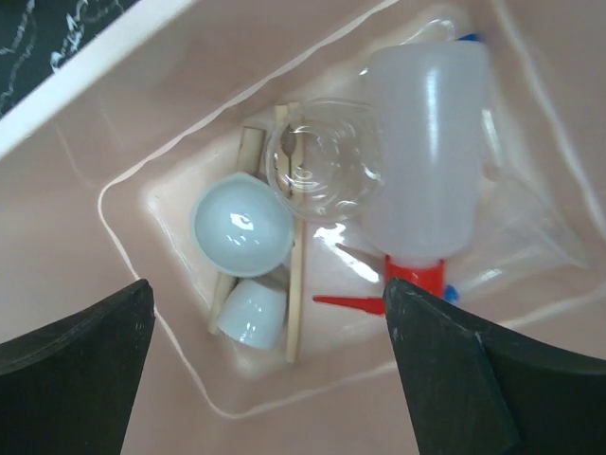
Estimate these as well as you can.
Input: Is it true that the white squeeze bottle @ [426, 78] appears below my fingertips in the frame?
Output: no
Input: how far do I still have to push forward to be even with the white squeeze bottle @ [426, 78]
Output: 0.096 m
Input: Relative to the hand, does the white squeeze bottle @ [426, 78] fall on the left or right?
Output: right
